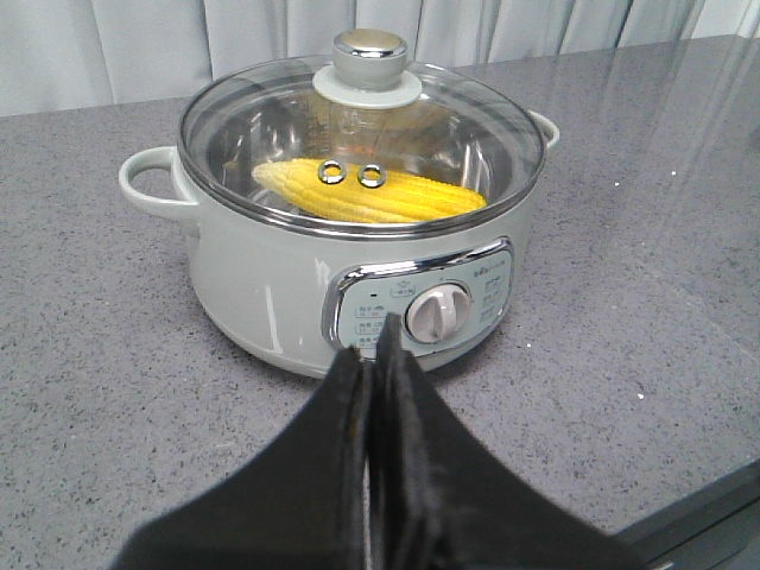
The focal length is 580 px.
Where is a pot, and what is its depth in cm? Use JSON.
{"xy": [299, 285], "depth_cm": 32.1}
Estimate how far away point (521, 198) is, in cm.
34.4
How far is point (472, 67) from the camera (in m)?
0.873
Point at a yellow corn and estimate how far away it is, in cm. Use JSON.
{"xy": [407, 196], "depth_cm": 40.8}
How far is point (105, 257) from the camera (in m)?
0.478
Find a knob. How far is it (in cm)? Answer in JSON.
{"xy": [439, 311], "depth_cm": 32.0}
